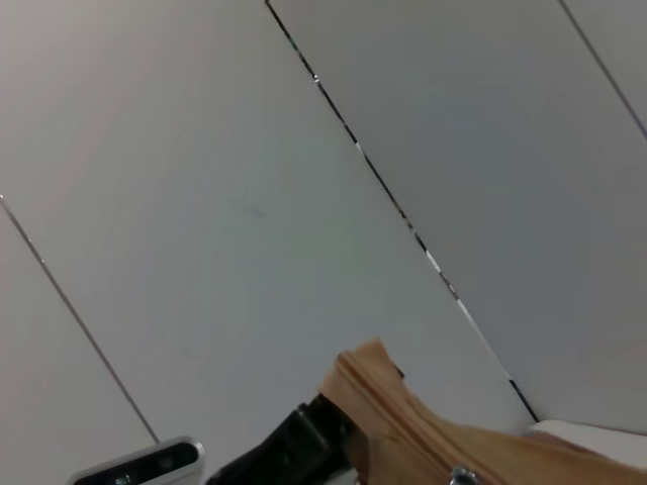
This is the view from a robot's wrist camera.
depth reading for the spot at (594, 262) (cm) = 60
the spot at (354, 114) rearward offset from the spot at (60, 386) (cm) = 10
distance from the spot at (89, 214) to the spot at (409, 150) (cm) = 38
